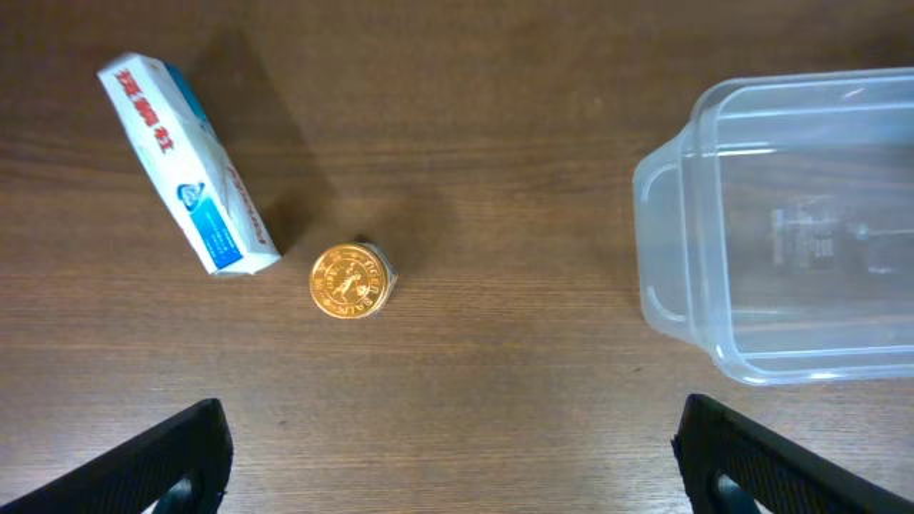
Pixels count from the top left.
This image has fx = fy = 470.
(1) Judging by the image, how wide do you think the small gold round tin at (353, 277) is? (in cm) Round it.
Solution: About 4 cm, judging by the image.
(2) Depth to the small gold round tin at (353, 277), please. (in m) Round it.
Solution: I'd estimate 0.24 m.
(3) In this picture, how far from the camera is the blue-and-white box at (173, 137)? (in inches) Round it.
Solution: That's 9 in.
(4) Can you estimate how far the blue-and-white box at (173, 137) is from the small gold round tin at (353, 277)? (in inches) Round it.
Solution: ~5 in
